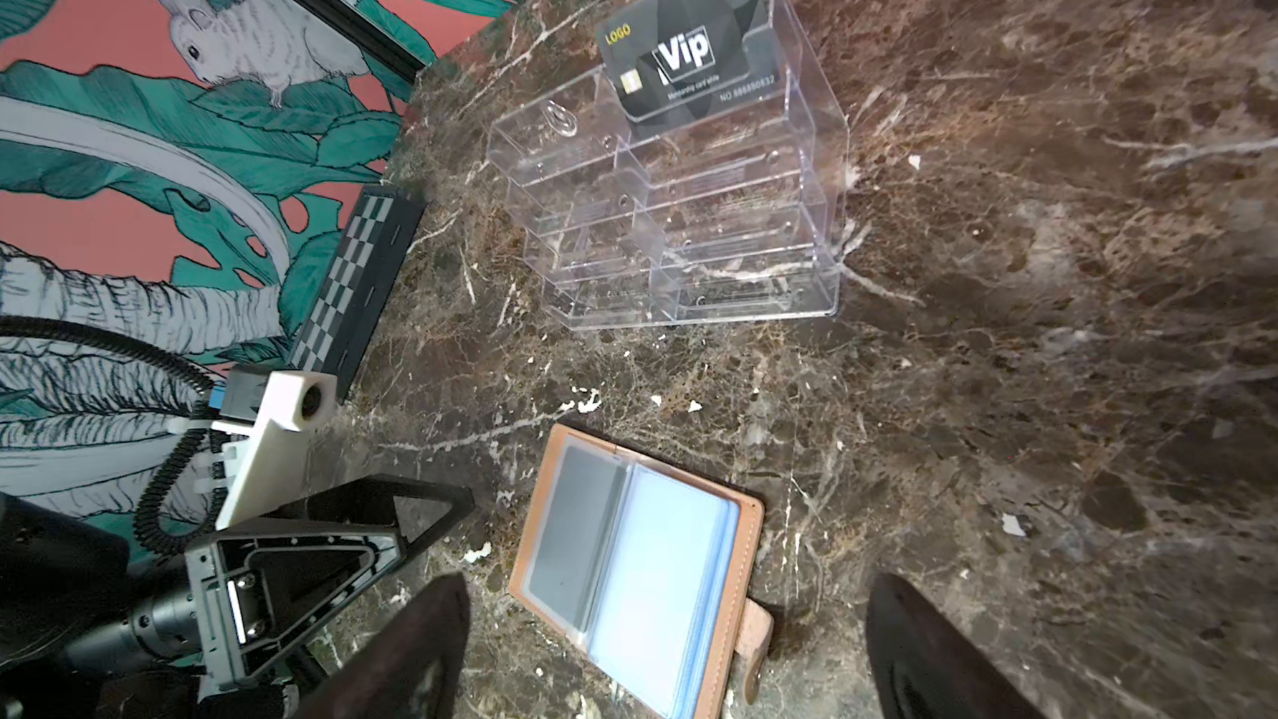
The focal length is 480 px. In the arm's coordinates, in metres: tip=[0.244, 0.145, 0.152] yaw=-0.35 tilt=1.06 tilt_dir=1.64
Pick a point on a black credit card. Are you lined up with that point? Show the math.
Black credit card: at (675, 54)
Where the gripper would land, going straight down: (868, 587)
Offset right in the image ~ -0.023 m
Offset up in the image ~ 0.212 m
Image right, in the arm's axes = (cos(yaw), sin(yaw)) = (cos(-0.35), sin(-0.35)) = (0.939, -0.343)
Image up, in the arm's axes = (-sin(yaw), cos(yaw)) = (0.343, 0.939)
Move = offset right * image right + offset up * image up = -0.023 * (0.939, -0.343) + 0.212 * (0.343, 0.939) = (0.051, 0.207) m
Goal = tip + move = (0.244, 0.145) + (0.051, 0.207) = (0.295, 0.352) m
Distance to move = sqrt(0.051**2 + 0.207**2) = 0.213 m
Lined up (within 0.02 m)? 0.213 >= 0.02, so no
